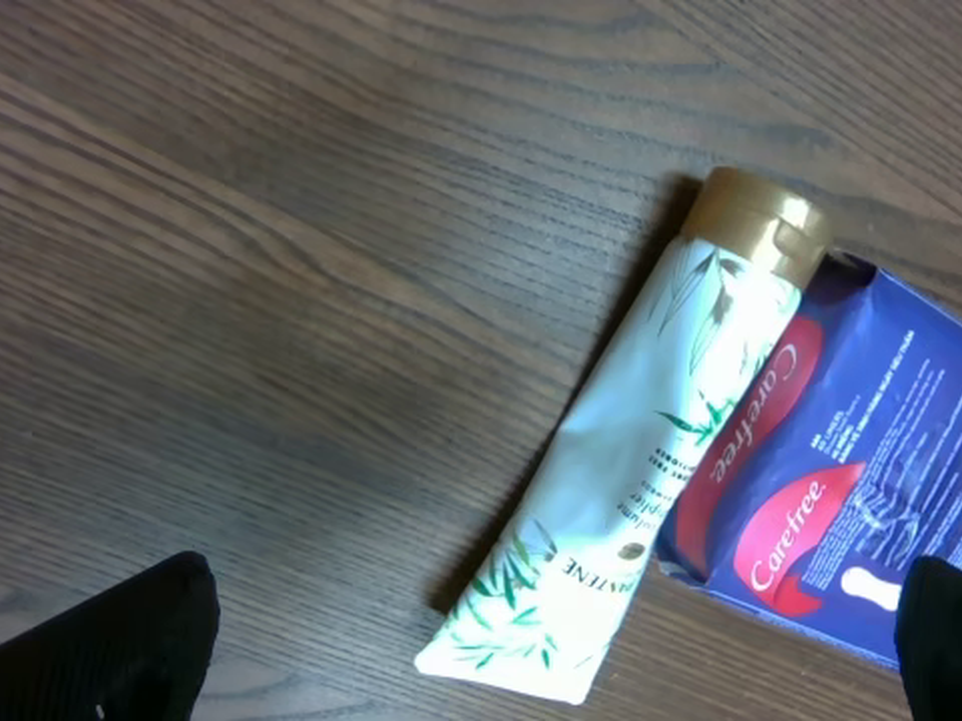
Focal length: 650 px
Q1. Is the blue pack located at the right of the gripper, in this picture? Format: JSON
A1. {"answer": true}

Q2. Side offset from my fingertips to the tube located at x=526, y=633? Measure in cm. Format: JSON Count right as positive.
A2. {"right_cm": -0.7}

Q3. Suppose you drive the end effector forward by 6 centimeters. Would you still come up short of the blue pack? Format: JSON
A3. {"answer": true}

